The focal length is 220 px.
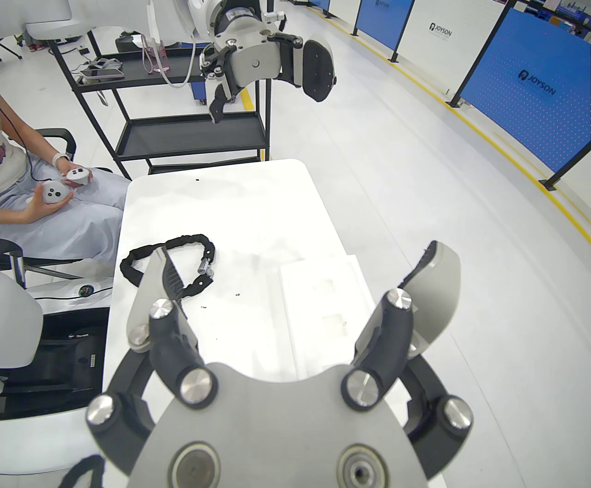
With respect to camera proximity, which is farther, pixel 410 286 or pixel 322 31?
pixel 322 31

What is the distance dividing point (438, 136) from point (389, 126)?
0.52m

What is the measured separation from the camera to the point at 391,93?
2434mm

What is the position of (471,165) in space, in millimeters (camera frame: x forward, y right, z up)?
(1890, 1658, 619)

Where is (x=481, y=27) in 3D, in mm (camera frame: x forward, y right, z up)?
(1895, 1922, 2039)

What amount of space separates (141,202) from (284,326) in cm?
54.5

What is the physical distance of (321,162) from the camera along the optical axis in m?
1.66

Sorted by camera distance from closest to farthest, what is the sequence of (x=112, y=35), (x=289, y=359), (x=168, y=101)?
(x=289, y=359)
(x=168, y=101)
(x=112, y=35)

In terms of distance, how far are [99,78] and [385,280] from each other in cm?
158.8

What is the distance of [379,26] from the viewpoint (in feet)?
9.28

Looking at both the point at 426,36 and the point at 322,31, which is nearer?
the point at 426,36

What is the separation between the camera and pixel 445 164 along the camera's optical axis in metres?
1.84

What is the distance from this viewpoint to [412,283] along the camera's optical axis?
0.272ft

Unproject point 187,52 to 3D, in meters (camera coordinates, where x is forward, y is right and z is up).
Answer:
(1.000, -0.477, 0.860)

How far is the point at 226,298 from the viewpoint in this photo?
52.0 cm

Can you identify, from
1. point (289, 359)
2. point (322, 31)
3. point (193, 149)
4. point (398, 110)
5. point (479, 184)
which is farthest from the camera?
point (322, 31)

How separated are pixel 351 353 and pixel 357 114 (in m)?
2.23

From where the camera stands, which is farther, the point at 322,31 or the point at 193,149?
the point at 322,31

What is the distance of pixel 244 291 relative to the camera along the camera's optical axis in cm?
53.2

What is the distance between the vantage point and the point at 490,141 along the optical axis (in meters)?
2.17

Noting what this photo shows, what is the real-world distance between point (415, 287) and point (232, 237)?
569 millimetres

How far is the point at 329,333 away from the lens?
0.46 meters

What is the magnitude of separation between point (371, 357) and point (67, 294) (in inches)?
39.80
